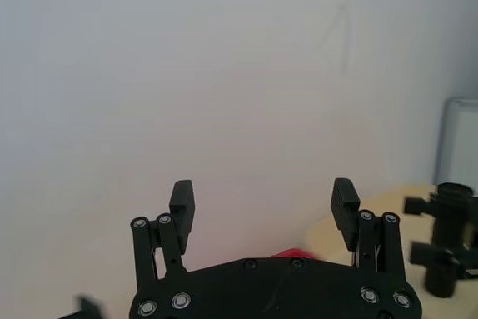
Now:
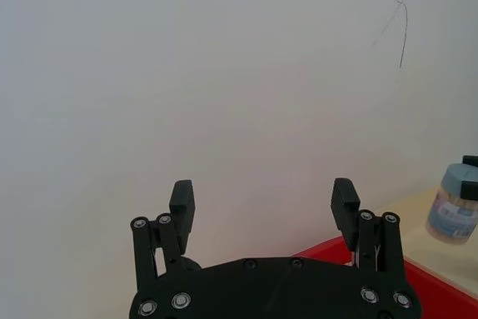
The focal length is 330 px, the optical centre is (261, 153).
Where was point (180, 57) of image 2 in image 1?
[44, 48]
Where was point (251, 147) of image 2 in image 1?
[149, 160]
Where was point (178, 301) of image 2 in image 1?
on the gripper
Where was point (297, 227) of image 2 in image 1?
[210, 248]
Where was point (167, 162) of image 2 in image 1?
[29, 182]
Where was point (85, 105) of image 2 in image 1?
out of view
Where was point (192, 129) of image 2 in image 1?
[66, 139]
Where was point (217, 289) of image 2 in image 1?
on the gripper
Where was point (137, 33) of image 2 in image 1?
out of view
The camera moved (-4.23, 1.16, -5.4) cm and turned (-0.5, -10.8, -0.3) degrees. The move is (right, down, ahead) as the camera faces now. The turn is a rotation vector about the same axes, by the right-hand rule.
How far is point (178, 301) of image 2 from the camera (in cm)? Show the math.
Same point in image 1: it moves with the camera, so can't triangulate
Estimated depth ≈ 10.9 cm
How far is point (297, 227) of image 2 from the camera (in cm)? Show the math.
Same point in image 1: (210, 248)
Lens distortion: small
Corrected for the turn = (210, 248) rotated by (0.5, 10.8, 0.3) degrees = (272, 244)
Shift in x = 272 − 297 = -25 px
Pixels from centre = 272 − 261 = 11 px
Depth = (focal length × move right − pixels from centre × move ahead) ÷ shift = (330 × (-4.23) − 11 × (-5.4)) ÷ (-25) = (-1395.9 − (-59.4)) ÷ (-25) = -1336.5 ÷ (-25) = 53.5 cm
